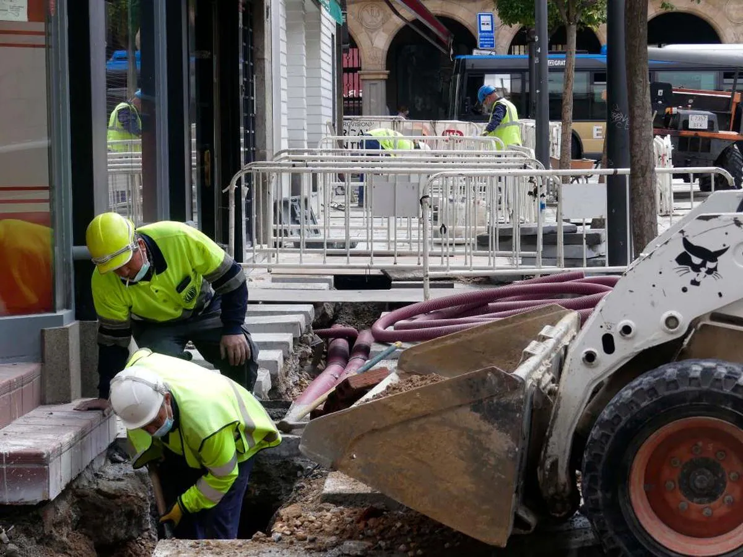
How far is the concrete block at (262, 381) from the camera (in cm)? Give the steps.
Edges: (267, 369), (260, 399)
Real span ≈ 18.8 cm
Span in pixels = √((267 - 260)² + (399 - 369)²) = 31 px
Focal length ≈ 2200 px
Depth = focal length · real span / span in pixels = 2200 · 18.8 / 31 = 1334.2 cm
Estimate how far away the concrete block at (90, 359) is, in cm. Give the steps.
Edges: (88, 320), (89, 397)
Real span ≈ 38.2 cm
Span in pixels = √((89 - 88)² + (397 - 320)²) = 77 px
Depth = focal length · real span / span in pixels = 2200 · 38.2 / 77 = 1091.4 cm
